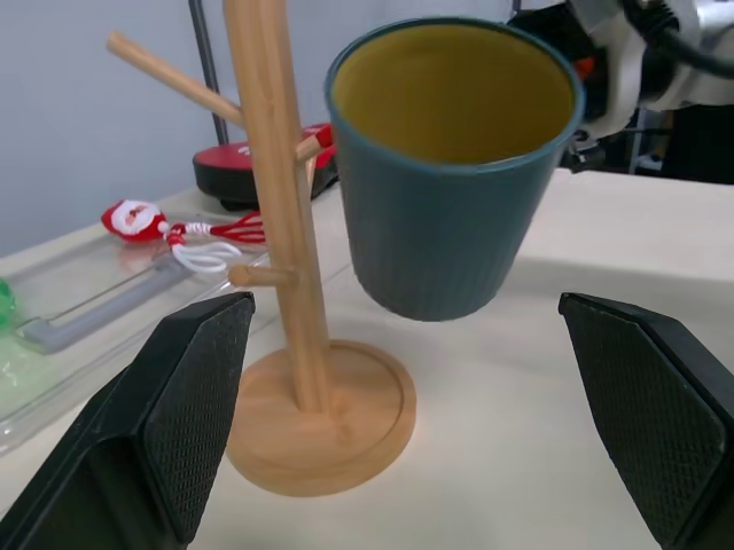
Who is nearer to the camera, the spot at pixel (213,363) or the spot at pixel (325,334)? The spot at pixel (213,363).
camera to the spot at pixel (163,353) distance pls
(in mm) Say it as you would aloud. Sixty-eight millimetres.
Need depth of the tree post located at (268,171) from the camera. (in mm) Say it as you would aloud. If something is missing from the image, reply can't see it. Two hundred nine millimetres.
